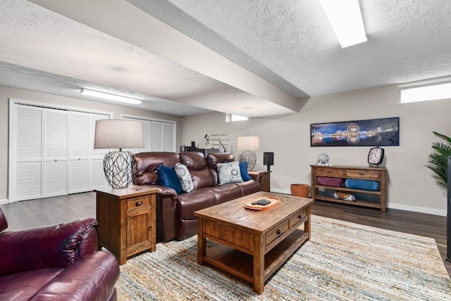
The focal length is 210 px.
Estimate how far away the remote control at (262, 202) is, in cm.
226.6
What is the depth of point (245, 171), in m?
3.906
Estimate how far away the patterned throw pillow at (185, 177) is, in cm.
286.5
